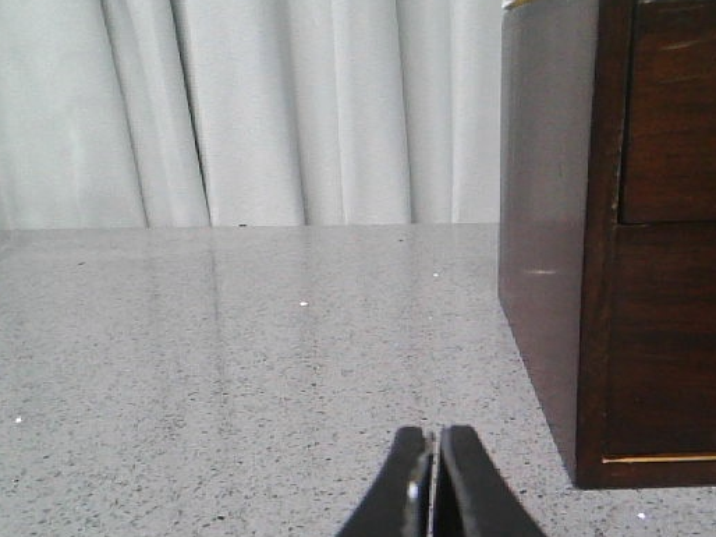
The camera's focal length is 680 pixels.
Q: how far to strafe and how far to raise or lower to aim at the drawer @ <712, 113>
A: Right: 10.3 centimetres, up: 4.0 centimetres.
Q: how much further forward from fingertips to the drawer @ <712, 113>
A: About 15.7 centimetres.
